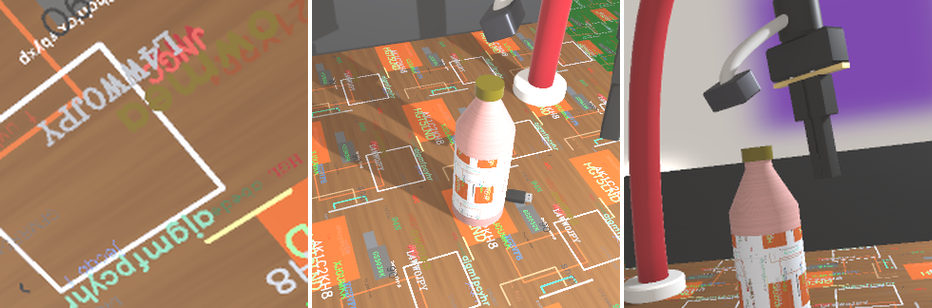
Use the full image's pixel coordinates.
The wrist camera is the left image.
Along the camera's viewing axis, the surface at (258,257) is 291 mm out.
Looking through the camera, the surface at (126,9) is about 249 mm away.
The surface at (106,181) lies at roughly 278 mm from the camera.
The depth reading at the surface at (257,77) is 259 mm.
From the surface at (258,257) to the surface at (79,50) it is 98 mm.
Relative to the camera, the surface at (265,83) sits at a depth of 259 mm.
